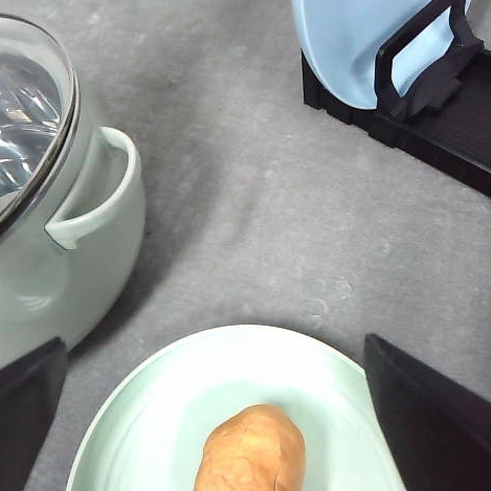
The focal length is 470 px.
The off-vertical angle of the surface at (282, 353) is 45°.
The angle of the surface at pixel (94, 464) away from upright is 31°.
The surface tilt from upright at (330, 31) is 17°.
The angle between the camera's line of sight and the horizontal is 59°.
